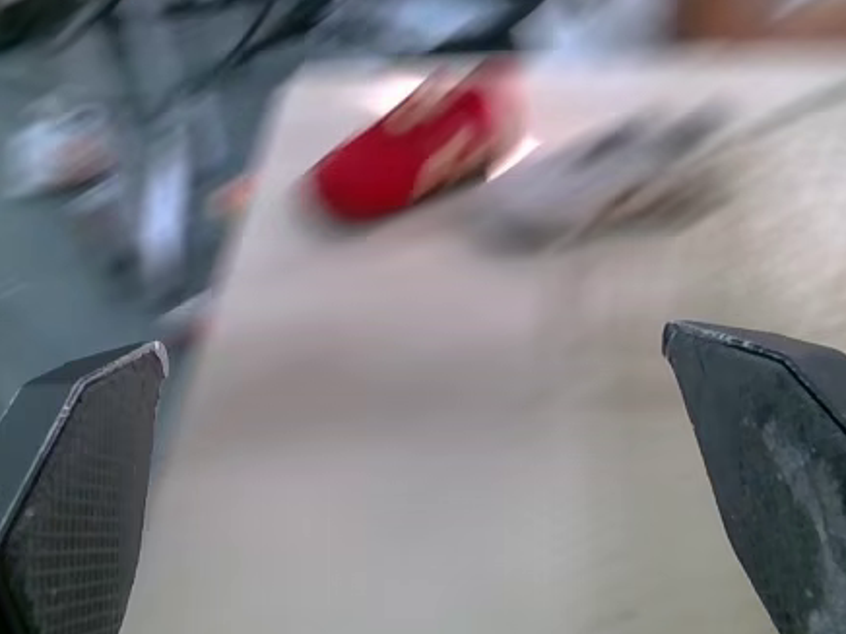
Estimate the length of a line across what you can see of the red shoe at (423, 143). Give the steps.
Physical span ~ 6.4 cm
Opposite edges: (396, 108), (455, 185)
Span in the image = sqrt((455 - 396)**2 + (185 - 108)**2) = 97 px
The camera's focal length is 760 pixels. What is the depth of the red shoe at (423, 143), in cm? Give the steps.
Distance = focal length * physical span / span in the image = 760 * 6.4 / 97 = 50.1 cm
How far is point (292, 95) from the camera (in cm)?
63.2
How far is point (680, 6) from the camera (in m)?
0.908
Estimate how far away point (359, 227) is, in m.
0.488
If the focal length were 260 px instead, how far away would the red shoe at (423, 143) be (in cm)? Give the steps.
Distance = focal length * physical span / span in the image = 260 * 6.4 / 97 = 17.2 cm
